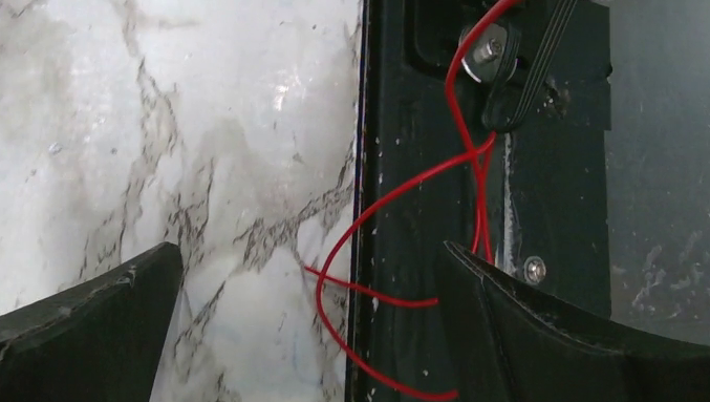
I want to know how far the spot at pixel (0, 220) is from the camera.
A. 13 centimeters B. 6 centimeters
A.
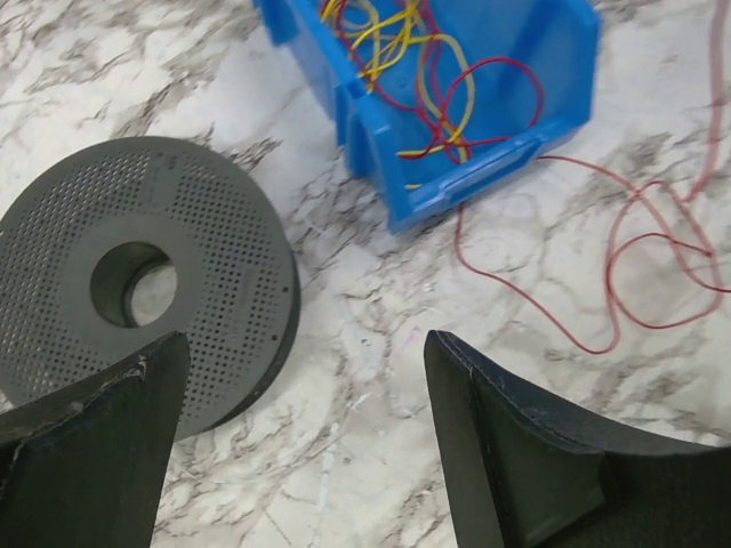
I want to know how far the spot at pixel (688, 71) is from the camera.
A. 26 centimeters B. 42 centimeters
B.
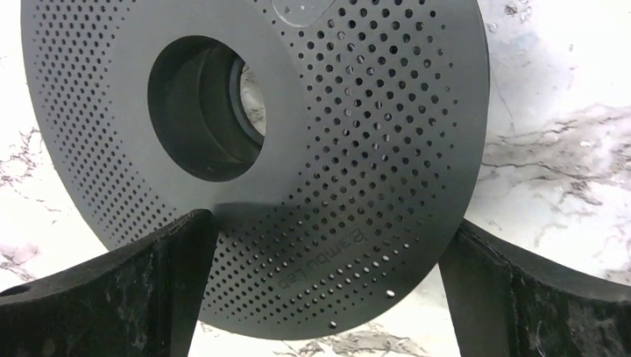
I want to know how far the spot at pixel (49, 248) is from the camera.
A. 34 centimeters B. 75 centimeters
A.
